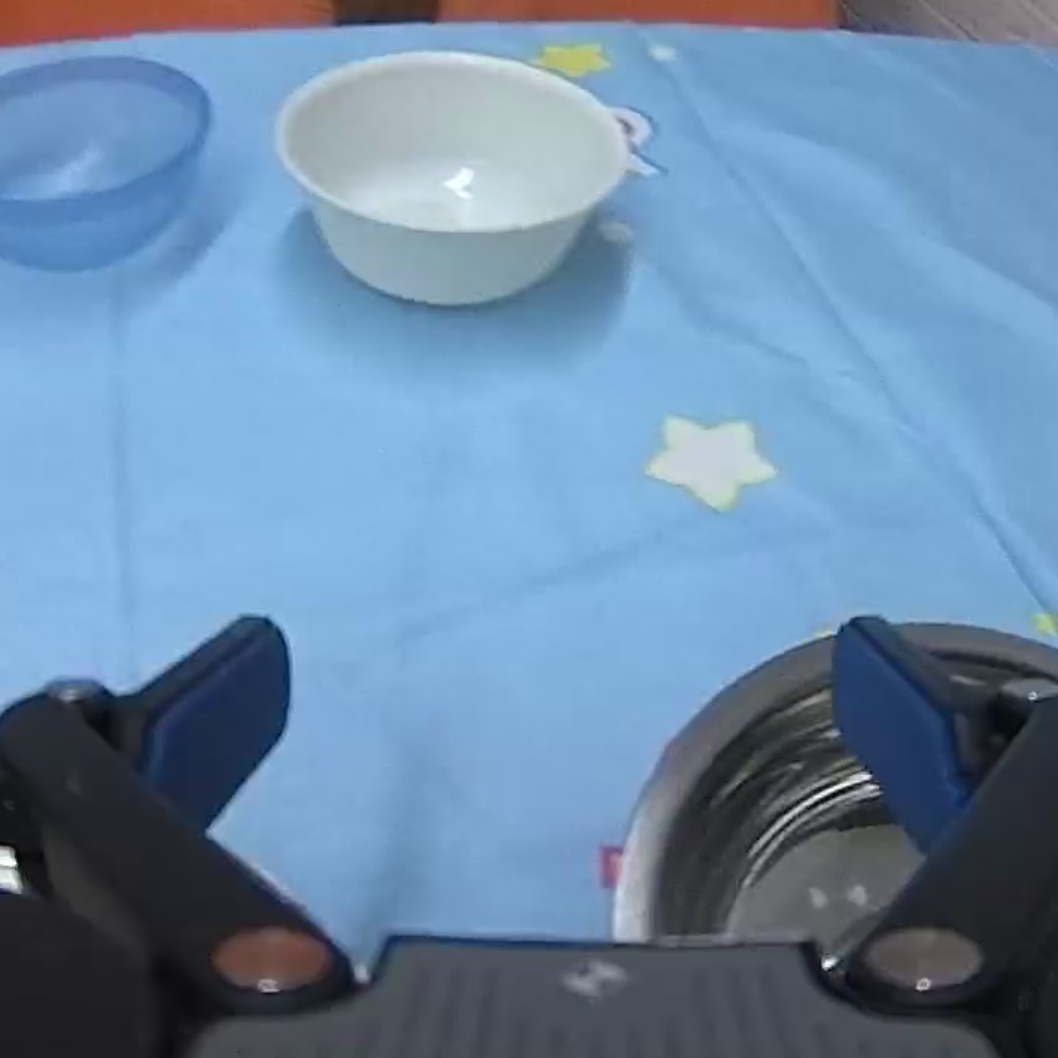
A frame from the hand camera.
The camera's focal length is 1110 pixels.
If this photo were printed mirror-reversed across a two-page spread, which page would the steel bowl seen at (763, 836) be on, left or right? Left.
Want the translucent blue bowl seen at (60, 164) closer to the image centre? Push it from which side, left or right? Left.
